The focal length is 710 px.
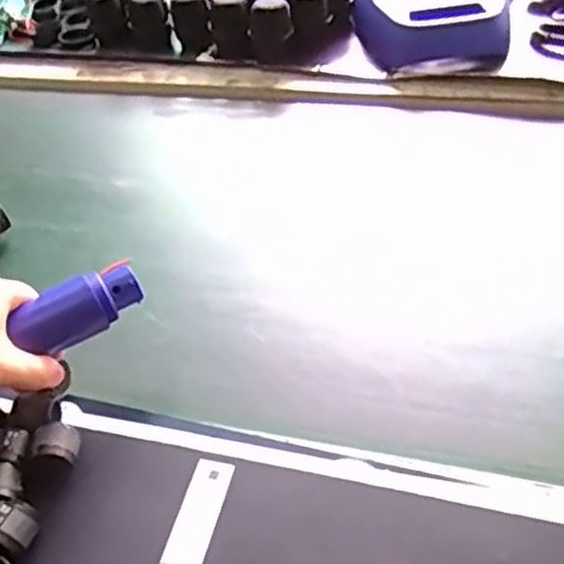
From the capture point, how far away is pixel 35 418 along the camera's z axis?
0.45 m

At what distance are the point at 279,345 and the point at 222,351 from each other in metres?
0.04

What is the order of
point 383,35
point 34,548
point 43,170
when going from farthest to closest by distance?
point 383,35
point 43,170
point 34,548

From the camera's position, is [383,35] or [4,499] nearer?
[4,499]

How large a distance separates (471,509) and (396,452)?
6.0cm

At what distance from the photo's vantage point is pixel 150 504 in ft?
1.40

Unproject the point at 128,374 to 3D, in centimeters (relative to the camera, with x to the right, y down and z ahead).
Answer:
(-11.2, 6.7, 51.4)

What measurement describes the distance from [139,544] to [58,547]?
0.162 ft

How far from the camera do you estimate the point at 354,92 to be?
29.54 inches

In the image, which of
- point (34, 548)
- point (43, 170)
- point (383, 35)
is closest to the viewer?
point (34, 548)

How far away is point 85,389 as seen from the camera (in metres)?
0.50

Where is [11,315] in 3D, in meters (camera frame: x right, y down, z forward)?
(-0.171, 0.021, 0.444)

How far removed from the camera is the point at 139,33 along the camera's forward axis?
0.84 meters

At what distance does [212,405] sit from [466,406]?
17.4cm

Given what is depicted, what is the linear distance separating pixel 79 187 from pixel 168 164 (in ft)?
0.29

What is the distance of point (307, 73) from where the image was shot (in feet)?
2.53

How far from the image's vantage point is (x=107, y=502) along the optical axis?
0.43 metres

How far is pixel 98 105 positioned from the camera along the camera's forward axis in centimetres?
78.3

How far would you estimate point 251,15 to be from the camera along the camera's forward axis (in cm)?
77.3

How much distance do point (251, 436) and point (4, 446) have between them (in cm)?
15.6

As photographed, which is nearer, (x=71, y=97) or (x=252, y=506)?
(x=252, y=506)

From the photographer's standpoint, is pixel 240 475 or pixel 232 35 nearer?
pixel 240 475

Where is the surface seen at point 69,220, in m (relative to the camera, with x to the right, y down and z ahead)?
(-0.194, -0.056, 0.646)
